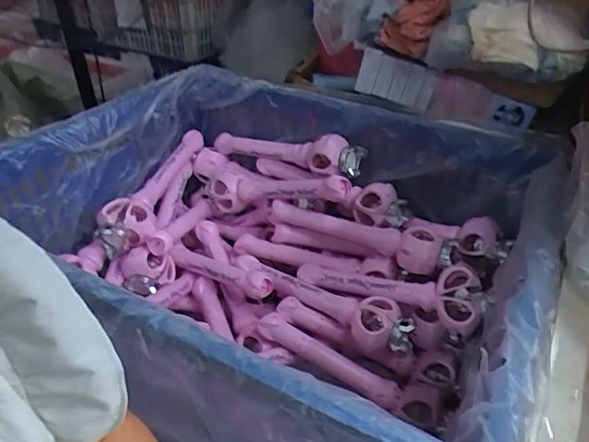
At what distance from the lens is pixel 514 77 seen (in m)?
0.764

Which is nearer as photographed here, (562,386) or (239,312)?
(562,386)

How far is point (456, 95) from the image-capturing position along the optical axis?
2.876 feet

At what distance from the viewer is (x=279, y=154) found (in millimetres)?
994

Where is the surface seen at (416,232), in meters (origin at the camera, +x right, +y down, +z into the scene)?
(0.216, 0.020, 0.845)

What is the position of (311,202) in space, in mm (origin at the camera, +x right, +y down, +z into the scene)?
(35, -38, 977)

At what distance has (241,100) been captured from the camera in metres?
1.001

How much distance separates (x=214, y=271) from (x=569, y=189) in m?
0.603

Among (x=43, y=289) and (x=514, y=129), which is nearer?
(x=43, y=289)

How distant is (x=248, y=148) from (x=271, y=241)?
0.219 metres

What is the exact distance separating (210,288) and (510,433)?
651 mm

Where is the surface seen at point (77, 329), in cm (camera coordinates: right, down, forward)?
(-10.0, 5.0, 22.0)

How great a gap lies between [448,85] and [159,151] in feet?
1.892

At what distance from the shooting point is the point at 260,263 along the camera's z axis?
93.5cm

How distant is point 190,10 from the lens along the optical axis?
1.770 m

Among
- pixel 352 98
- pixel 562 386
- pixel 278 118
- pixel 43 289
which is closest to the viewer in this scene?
pixel 43 289

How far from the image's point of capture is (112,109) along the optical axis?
0.909 meters

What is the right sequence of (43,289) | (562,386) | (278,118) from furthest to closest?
1. (278,118)
2. (562,386)
3. (43,289)

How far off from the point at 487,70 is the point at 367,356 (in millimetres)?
524

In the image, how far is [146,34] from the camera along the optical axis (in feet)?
6.171

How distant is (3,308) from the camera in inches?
8.02

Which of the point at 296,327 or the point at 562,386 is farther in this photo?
the point at 296,327

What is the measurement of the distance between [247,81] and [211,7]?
99.5cm
